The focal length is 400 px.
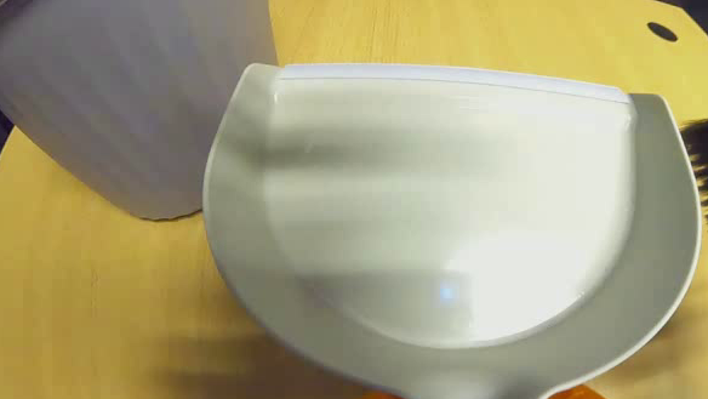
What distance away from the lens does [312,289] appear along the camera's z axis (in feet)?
0.51

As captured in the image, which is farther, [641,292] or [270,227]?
[270,227]

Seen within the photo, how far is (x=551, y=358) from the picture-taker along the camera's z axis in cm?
11.5

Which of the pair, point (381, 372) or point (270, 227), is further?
point (270, 227)

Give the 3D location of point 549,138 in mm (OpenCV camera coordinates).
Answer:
(87, -33, 158)

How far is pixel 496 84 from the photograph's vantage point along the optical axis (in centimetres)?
15.9

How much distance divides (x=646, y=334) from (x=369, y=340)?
104 mm

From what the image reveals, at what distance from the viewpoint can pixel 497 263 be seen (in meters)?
0.15

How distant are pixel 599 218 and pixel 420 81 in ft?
0.35

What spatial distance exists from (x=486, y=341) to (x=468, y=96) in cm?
11.9

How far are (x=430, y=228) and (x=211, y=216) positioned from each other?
0.09 metres

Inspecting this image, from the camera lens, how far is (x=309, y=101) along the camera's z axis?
172mm

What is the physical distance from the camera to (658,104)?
5.57 inches

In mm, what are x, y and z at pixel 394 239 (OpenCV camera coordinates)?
(17, 19, 159)

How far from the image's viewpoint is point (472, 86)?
0.16m

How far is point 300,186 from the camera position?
169mm

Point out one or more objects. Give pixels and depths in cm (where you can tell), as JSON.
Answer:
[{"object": "wooden desktop", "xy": [91, 305]}, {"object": "pale grey dustpan", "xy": [449, 204], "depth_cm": 16.0}, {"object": "white ribbed bin", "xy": [127, 93]}]
